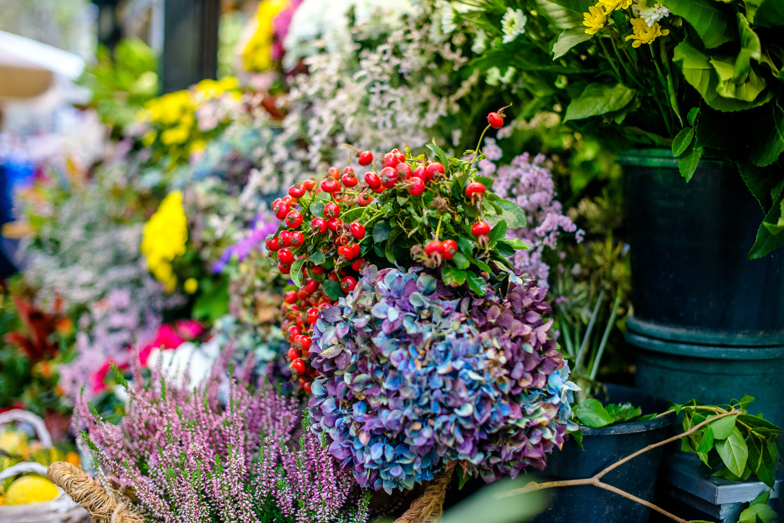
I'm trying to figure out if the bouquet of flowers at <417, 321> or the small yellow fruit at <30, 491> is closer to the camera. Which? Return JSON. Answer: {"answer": "bouquet of flowers"}
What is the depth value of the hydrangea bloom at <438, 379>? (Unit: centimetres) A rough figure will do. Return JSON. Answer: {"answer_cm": 67}
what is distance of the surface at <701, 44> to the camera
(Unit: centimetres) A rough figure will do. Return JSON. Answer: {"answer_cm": 76}
